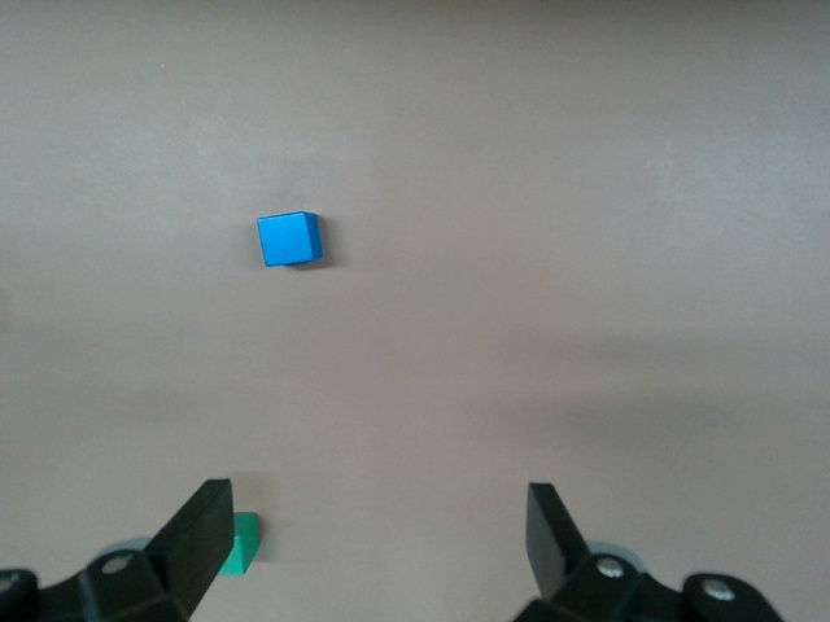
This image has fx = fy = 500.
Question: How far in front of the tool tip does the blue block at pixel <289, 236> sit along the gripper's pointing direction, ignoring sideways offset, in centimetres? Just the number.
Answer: 35.1

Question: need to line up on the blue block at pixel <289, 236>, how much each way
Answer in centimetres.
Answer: 11.4 to the left, 9.6 up

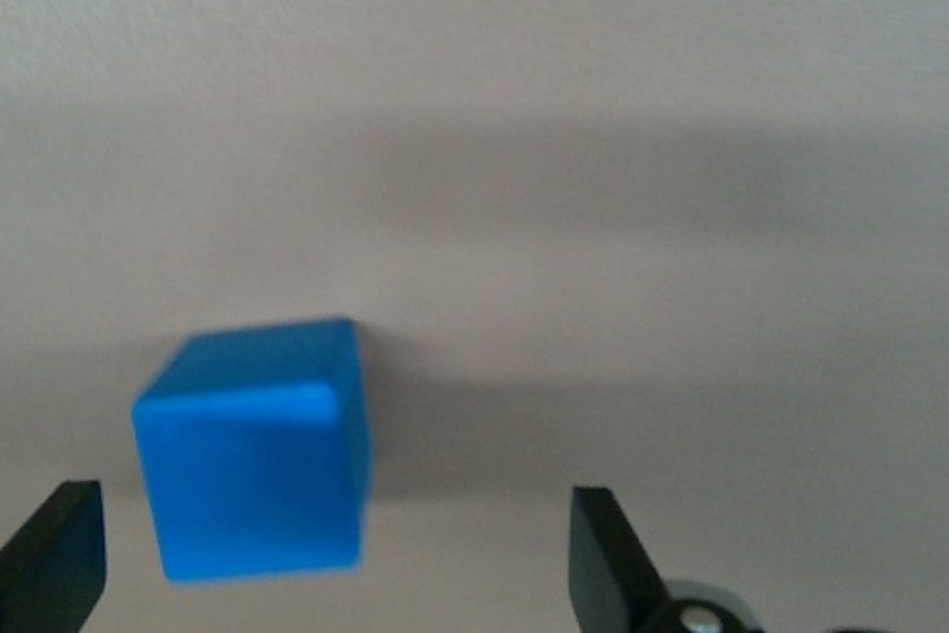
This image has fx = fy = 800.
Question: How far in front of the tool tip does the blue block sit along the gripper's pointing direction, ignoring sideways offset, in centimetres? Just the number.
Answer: 2.2

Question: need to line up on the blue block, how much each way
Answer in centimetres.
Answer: 2.2 to the left, 0.7 up

